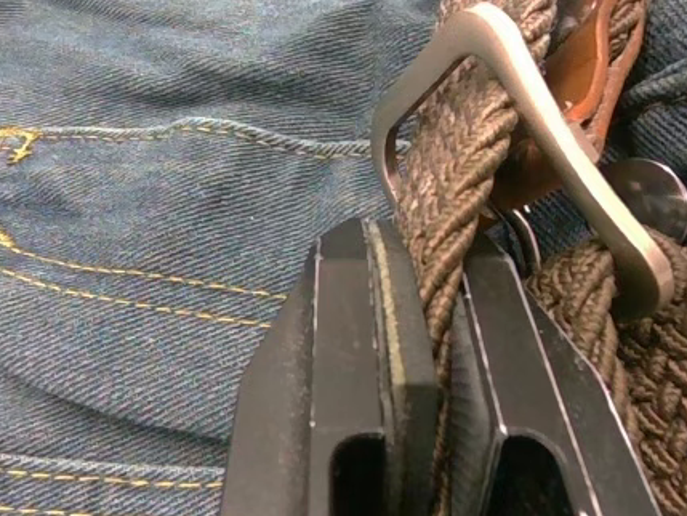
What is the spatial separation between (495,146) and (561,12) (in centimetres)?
3.2

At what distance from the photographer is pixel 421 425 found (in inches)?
2.45

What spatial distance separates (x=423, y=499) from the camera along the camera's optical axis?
0.213 feet

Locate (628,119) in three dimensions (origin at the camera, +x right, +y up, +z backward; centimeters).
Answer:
(4.6, 2.2, -9.8)

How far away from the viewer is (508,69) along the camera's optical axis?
7.1 cm

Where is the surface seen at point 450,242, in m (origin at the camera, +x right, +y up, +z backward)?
(0.012, 0.002, -0.072)

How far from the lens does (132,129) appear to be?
133 millimetres

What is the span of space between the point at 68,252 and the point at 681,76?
0.109 metres

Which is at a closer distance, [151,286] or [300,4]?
[151,286]

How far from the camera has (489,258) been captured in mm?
75

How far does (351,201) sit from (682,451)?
6.7 cm

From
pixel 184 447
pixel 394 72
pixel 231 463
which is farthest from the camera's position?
pixel 394 72

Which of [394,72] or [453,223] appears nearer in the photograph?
[453,223]

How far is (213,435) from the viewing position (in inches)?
3.75

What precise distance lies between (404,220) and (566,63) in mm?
31

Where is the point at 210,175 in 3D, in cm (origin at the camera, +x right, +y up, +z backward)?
(-2.5, 1.6, -11.9)

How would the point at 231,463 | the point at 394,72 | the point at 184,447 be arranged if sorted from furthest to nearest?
the point at 394,72
the point at 184,447
the point at 231,463

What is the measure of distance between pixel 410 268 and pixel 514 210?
20mm

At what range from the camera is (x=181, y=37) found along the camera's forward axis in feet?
0.500

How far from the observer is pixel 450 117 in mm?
81

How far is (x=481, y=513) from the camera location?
0.201ft

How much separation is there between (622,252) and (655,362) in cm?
1.4

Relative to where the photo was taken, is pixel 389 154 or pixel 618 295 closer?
pixel 618 295
